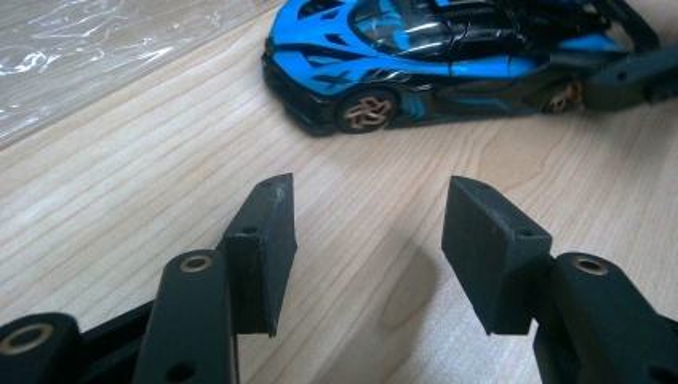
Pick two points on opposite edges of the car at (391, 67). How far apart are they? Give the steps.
Real size ≈ 12.9 cm
Edge pixels: (264, 67), (603, 67)
Size in the image = 603 - 264 = 339 px
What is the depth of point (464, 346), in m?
0.10
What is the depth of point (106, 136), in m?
0.12
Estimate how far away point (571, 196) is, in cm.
13.3
